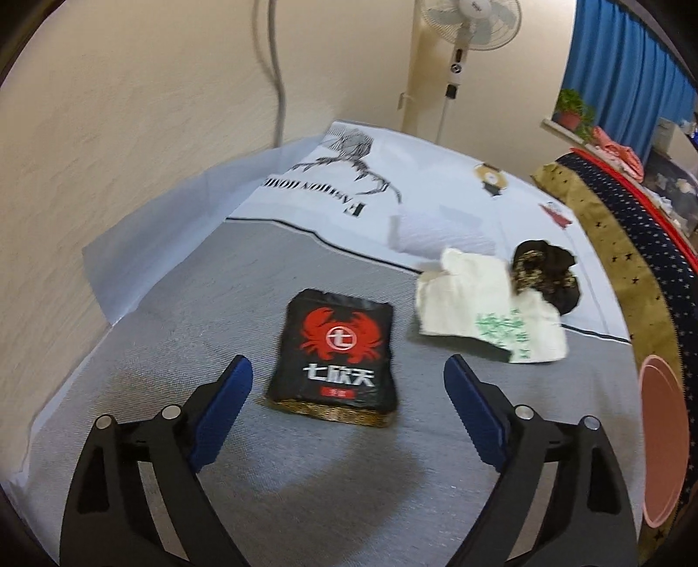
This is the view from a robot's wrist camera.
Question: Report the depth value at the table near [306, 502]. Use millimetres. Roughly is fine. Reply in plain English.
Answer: I'd say 95 mm.

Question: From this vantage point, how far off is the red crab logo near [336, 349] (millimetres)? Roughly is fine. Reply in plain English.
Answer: Roughly 148 mm from the viewpoint.

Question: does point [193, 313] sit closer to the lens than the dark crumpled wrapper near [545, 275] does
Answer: Yes

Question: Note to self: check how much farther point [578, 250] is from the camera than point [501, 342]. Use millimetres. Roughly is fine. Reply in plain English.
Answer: Around 129 mm deeper.

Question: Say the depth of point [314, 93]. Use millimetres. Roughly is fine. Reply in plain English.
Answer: Around 313 mm.

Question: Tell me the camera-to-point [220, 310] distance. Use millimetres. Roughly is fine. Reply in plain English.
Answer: Estimated at 164 mm.

